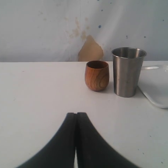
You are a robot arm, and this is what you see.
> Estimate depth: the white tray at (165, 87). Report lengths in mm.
508 millimeters
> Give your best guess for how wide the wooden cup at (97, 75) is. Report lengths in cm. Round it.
7 centimeters
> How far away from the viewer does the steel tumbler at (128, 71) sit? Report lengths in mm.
432 millimeters
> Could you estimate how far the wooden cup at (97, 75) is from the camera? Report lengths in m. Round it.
0.47 meters
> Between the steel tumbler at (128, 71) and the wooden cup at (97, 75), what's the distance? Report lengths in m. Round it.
0.08 meters
